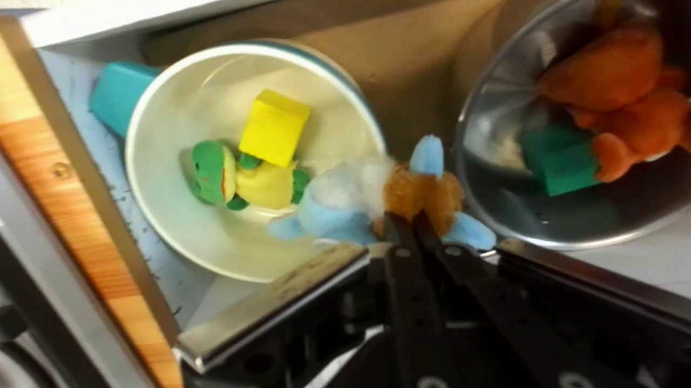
From this photo, how wide is the yellow cube seen at [279, 115] (millimeters)? Format: JSON
Answer:
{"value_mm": 27}
Please determine how far apart the wooden strip seen at [41, 146] and the yellow cube seen at [279, 115] are. (Unit: millimeters) Format: JSON
Answer:
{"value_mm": 99}
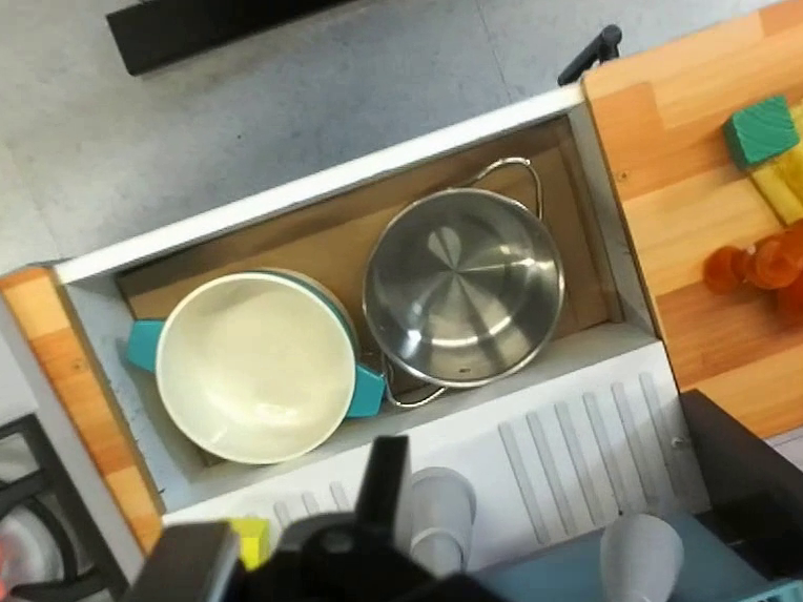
From this photo, how wide is the green block seen at [760, 132] (millimeters)? Format: JSON
Answer:
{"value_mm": 38}
Please determine how far apart the green block seen at [760, 132] and the orange plush toy seen at [783, 266] are. (Unit: millimeters) Format: JSON
Answer:
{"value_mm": 76}
